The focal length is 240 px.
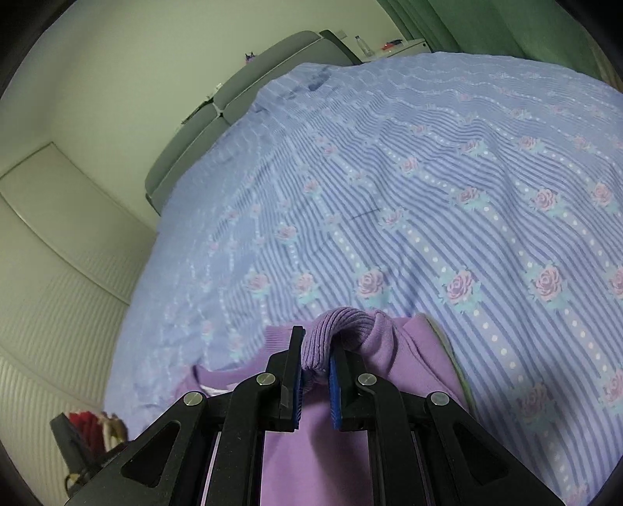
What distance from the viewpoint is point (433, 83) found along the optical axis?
27.5 cm

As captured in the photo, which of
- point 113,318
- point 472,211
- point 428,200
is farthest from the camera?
point 113,318

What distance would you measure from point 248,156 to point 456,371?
0.725 metres

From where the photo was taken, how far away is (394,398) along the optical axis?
6.5 centimetres

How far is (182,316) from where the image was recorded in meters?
0.331

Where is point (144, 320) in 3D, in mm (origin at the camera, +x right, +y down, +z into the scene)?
(-445, 137, 500)

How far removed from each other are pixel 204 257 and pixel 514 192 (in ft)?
1.428

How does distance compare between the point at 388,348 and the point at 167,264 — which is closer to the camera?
the point at 388,348

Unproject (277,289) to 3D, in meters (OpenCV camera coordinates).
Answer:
(-0.035, 0.019, 0.225)

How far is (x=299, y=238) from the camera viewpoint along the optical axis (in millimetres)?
247

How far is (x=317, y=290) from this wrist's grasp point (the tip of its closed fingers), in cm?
6.7

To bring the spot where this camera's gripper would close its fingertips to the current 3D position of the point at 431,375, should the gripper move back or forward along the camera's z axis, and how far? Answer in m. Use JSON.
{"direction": "back", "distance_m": 0.032}

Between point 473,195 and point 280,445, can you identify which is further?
point 473,195

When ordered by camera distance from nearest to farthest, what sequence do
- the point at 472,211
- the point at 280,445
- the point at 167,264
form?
1. the point at 280,445
2. the point at 472,211
3. the point at 167,264

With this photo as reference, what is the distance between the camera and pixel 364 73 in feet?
1.757

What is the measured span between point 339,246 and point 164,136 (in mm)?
2022

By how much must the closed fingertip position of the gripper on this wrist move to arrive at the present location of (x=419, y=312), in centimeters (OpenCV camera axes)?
(6.2, -1.0, 0.6)

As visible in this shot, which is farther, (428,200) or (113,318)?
(113,318)

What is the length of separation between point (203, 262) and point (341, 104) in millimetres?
427

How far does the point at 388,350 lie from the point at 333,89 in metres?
0.761

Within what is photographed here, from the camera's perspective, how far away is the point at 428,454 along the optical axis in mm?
47

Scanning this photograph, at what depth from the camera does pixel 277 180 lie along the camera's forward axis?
0.373 meters

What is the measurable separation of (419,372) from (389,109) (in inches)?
13.90

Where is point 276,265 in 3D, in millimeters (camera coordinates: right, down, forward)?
(-40, -3, 245)

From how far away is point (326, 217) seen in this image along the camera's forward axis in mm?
237

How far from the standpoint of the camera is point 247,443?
0.154ft

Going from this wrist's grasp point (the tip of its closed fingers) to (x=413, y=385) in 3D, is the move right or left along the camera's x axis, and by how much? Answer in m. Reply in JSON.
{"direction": "right", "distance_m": 0.046}
